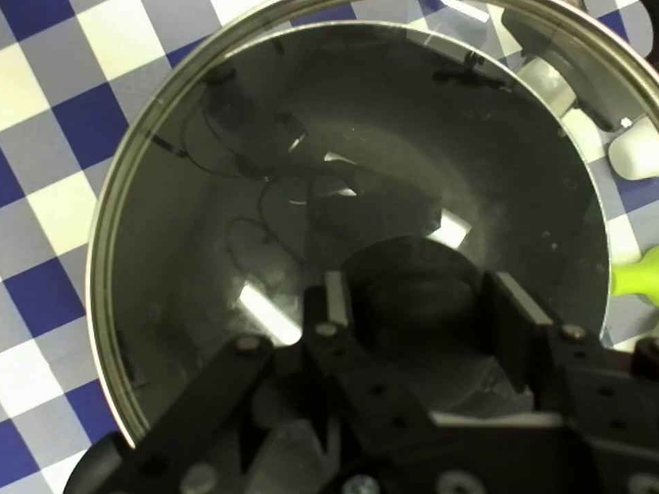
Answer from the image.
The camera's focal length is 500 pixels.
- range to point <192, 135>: 20.6 cm
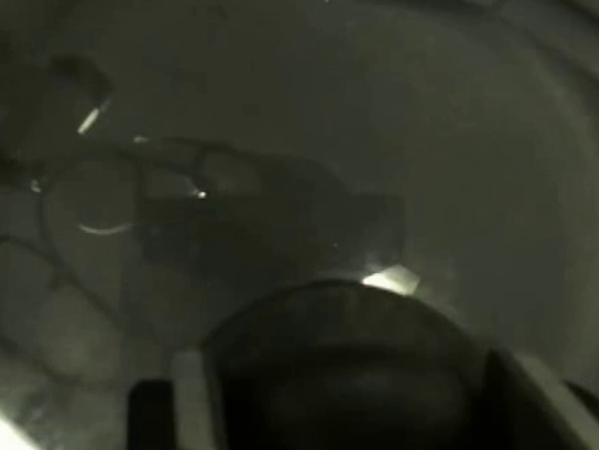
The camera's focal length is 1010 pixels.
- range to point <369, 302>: 17.2 cm
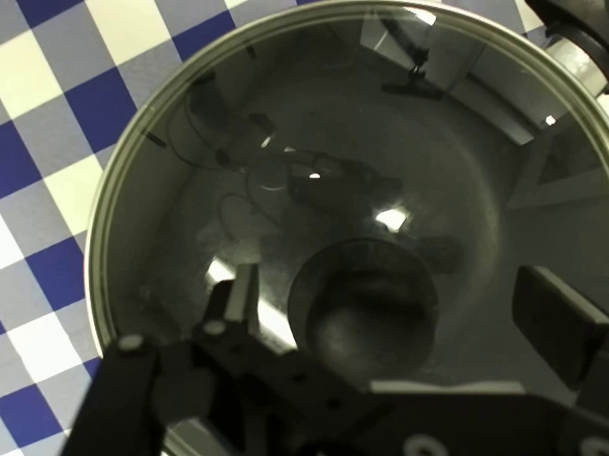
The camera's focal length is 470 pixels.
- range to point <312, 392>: 8.8 cm
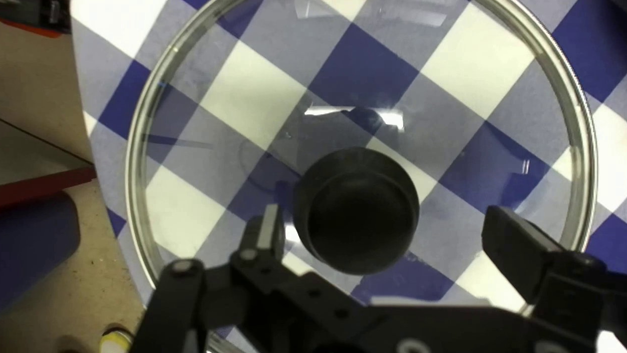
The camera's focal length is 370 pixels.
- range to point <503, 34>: 18.7 cm
